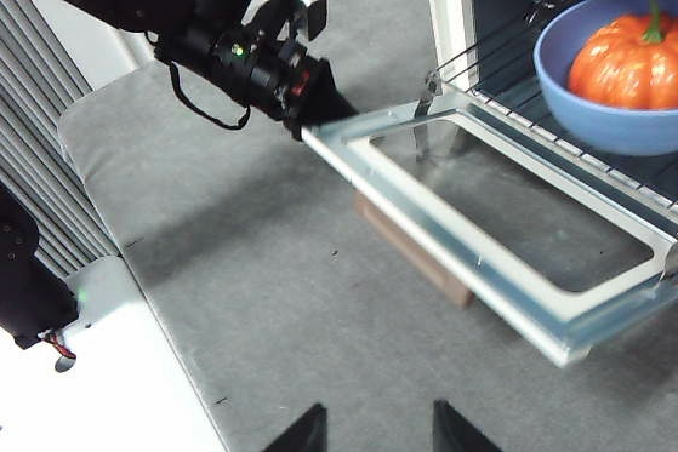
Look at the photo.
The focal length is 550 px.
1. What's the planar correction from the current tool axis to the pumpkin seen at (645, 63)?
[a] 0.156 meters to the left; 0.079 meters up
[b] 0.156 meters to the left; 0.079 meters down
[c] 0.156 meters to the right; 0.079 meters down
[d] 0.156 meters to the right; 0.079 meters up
d
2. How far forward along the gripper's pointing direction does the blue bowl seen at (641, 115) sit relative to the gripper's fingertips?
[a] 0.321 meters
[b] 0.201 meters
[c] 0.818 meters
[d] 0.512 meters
b
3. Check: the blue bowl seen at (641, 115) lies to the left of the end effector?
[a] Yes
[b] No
b
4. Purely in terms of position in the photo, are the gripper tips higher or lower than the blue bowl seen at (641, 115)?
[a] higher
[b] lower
b
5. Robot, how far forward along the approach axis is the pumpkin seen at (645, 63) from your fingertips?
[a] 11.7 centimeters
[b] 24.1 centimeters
b
